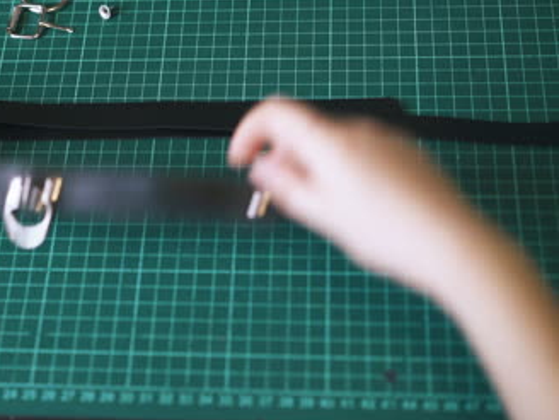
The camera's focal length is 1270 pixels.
**Question:** Which would the camera see as farther away: the spot at (351, 197) or the spot at (186, 113)?
**Answer:** spot at (186, 113)

**Question:** How far is the metal hardware piece at (33, 204) from where the picture was taken (inches)? Leave out the unit.
**Answer:** 26.7

**Question:** Is the black leather strap at (70, 197) out past 20 in from the camera? Yes or no?
**Answer:** yes

**Question:** What's the depth of the spot at (198, 226) in this frame (inches)? Leave out the unit.
**Answer:** 26.8

**Question:** Tell me how far it is between the black leather strap at (70, 197) and the metal hardware piece at (33, 204). Report lengths in inches. Leave out the unit.
**Answer:** 0.9

**Question:** Quick one: depth of the spot at (249, 297) (inches)? Leave out the unit.
**Answer:** 25.9

**Question:** Give the 3D distance separating the spot at (351, 197) and the spot at (186, 113). Report lengths in inches. Leave out the unit.
**Answer:** 6.1

**Question:** Please determine how far apart the spot at (249, 297) and the spot at (198, 226) are. Report lengths in inches. Leave out the unit.
**Answer:** 2.0

